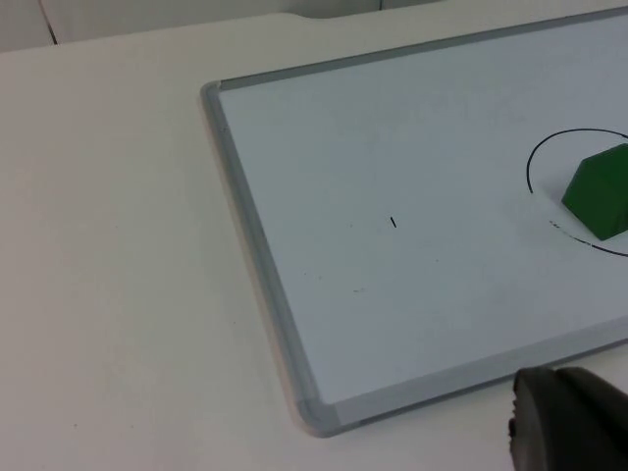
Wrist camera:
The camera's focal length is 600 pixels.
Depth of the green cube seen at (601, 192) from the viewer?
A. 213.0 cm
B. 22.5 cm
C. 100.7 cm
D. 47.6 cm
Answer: D
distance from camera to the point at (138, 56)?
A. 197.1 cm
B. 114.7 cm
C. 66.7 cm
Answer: C
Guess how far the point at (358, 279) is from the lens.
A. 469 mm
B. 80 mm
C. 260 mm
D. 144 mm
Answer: A
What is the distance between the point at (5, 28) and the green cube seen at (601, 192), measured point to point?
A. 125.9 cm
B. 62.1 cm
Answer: B
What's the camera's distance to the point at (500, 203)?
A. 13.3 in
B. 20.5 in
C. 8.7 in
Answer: B
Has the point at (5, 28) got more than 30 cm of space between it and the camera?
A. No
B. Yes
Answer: B
